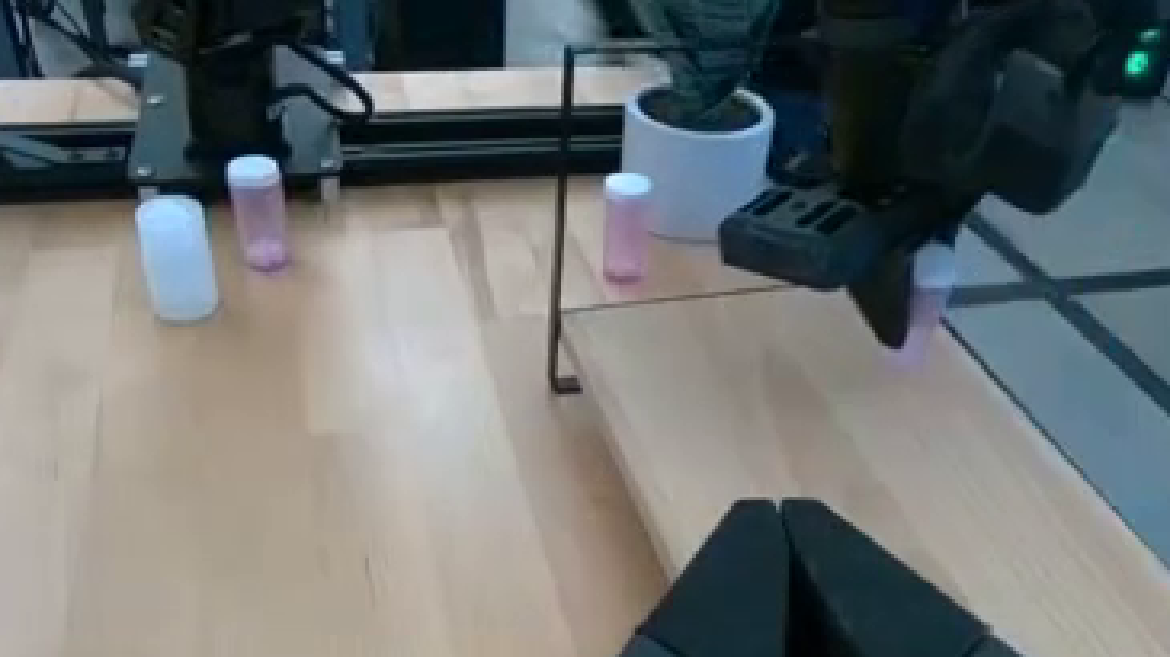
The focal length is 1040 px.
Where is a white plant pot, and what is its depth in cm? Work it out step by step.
Position in the image: (706, 165)
Edges: (623, 165), (764, 165)
Apparent size = 764 - 623 = 141 px
Actual size ≈ 9.2 cm
Depth = focal length × actual size / apparent size = 1040 × 9.2 / 141 = 67.9 cm
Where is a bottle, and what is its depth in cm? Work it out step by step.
Position in the image: (171, 225)
Edges: (167, 198), (186, 321)
Apparent size = √((186 - 167)² + (321 - 198)²) = 124 px
Actual size ≈ 6.7 cm
Depth = focal length × actual size / apparent size = 1040 × 6.7 / 124 = 56.2 cm
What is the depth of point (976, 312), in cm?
233.2
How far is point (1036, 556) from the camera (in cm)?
41.8
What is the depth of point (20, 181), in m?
0.633
